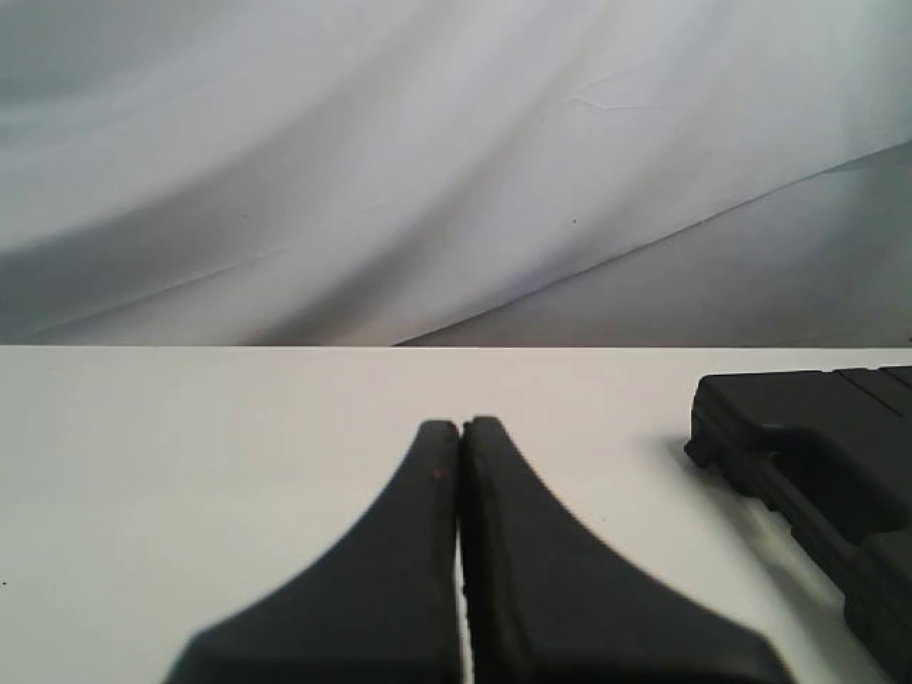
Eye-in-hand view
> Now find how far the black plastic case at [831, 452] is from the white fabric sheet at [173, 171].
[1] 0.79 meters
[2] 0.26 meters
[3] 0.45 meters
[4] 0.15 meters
[1] 0.79 meters
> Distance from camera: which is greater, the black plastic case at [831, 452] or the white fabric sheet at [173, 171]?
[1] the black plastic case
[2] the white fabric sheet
[2] the white fabric sheet
